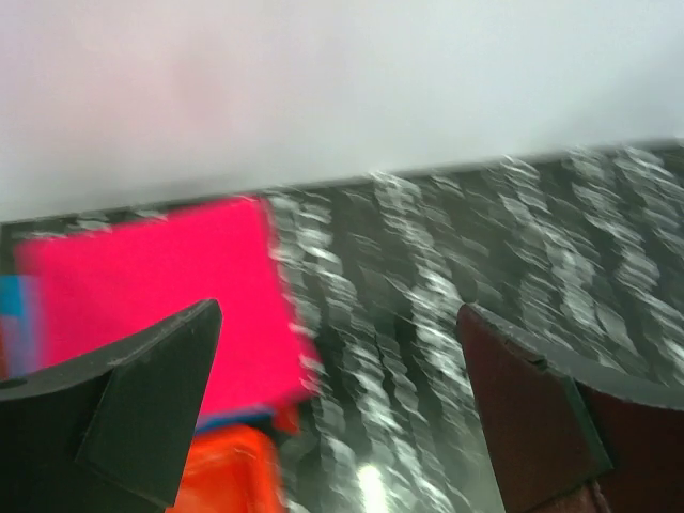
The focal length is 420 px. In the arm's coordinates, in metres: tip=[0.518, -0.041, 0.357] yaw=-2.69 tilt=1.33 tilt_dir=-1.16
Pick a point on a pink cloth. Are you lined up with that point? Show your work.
Pink cloth: pixel (108, 283)
Going straight down, the gripper lands at: (289, 415)
Offset right in the picture: about -0.187 m
Offset up in the picture: about 0.107 m
Picture right, in the arm's axes = (cos(yaw), sin(yaw)) = (cos(-2.69), sin(-2.69)) = (-0.900, -0.436)
Picture up, in the arm's axes = (-sin(yaw), cos(yaw)) = (0.436, -0.900)
Move = offset right * picture right + offset up * picture up = -0.187 * (-0.900, -0.436) + 0.107 * (0.436, -0.900) = (0.215, -0.015) m
New position = tip + move = (0.518, -0.041) + (0.215, -0.015) = (0.733, -0.056) m
Length of the move = sqrt(0.215^2 + (-0.015)^2) = 0.216 m
Lined up (within 0.02 m)? 0.216 >= 0.02, so no
